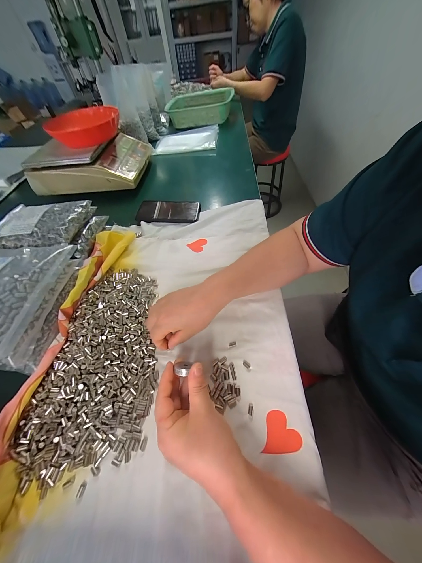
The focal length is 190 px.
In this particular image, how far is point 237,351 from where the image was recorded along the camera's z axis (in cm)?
29.1

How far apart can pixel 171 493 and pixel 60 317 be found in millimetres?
286

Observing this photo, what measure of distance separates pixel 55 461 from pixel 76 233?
371 millimetres

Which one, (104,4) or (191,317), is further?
(104,4)

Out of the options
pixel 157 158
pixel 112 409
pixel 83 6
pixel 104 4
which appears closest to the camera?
pixel 112 409

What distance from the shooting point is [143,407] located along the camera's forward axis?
10.16 inches

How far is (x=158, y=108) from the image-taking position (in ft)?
2.913

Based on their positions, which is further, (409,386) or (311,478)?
(311,478)

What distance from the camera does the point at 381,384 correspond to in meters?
0.228

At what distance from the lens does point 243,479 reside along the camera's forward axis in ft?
0.545

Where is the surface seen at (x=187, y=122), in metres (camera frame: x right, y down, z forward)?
(-0.106, -0.711, 0.852)

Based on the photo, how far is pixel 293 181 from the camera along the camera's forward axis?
1566 millimetres

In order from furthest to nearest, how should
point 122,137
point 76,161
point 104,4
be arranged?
1. point 104,4
2. point 122,137
3. point 76,161

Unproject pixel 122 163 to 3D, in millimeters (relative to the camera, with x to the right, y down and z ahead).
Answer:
(-266, -357, 574)

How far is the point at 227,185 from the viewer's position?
1.846 feet

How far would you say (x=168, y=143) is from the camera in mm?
776

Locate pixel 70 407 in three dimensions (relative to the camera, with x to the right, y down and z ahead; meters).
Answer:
(-0.186, 0.167, 0.251)

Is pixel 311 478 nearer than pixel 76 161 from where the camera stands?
Yes

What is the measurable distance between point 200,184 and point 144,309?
1.505 ft

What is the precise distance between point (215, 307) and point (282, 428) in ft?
0.553

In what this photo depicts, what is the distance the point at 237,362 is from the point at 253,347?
1.32 inches

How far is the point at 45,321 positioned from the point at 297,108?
1.569 metres

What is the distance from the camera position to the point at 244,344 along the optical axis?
0.295 m
